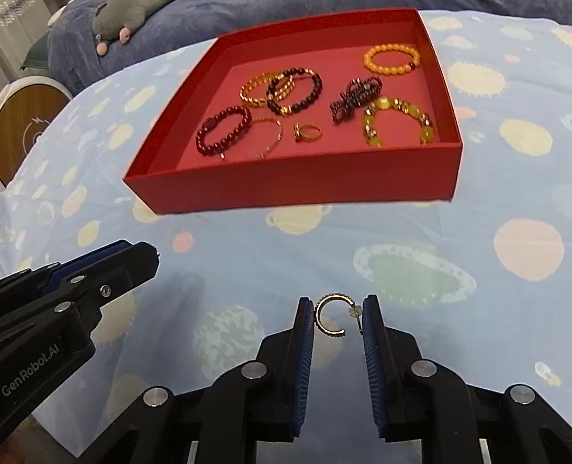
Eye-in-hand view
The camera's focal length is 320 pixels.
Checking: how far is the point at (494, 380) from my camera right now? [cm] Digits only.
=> 13.0
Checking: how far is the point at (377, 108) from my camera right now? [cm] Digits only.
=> 25.8
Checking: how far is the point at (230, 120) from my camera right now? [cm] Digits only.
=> 31.4
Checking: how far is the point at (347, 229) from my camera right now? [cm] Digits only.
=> 20.6
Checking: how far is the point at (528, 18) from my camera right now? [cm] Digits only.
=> 53.9
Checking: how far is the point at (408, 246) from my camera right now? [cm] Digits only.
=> 18.7
